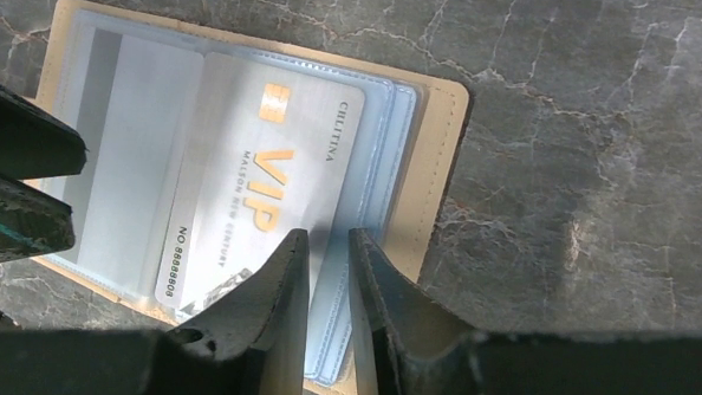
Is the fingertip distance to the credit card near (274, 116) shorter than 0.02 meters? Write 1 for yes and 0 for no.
0
